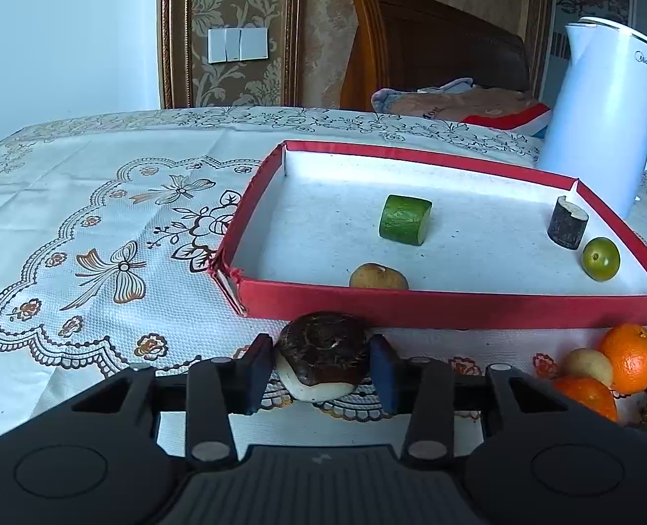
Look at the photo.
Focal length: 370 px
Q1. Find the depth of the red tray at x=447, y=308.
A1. 7.0 in or so.

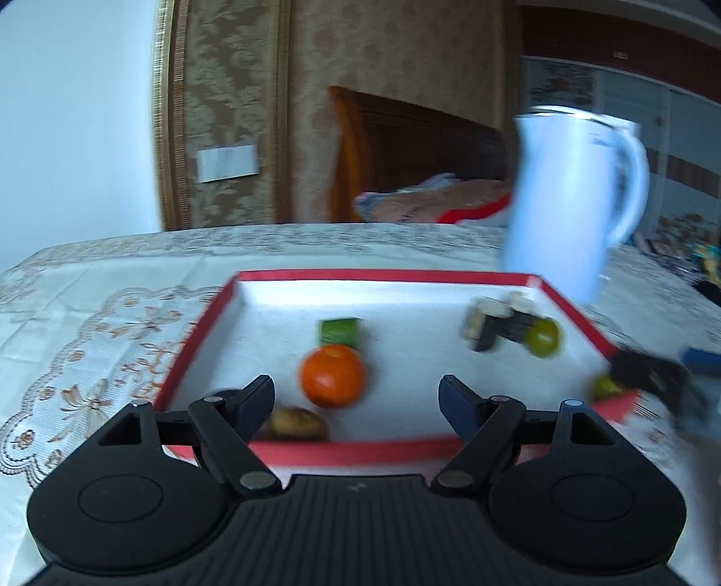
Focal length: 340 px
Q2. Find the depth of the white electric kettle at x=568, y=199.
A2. 12.6 in or so.

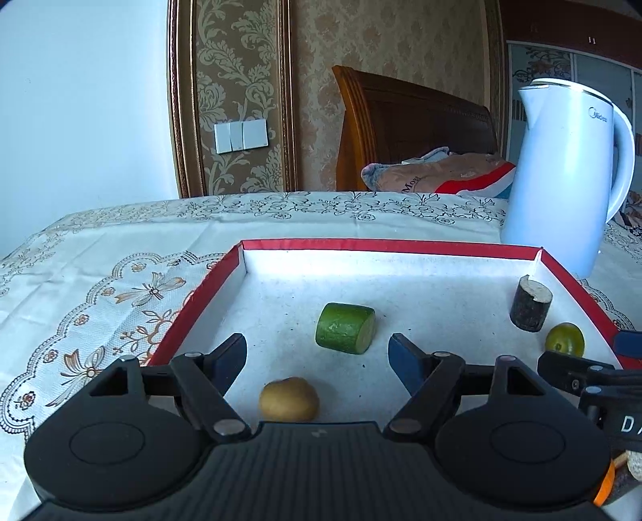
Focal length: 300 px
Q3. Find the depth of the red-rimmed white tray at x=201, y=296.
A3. 8.3 in or so.

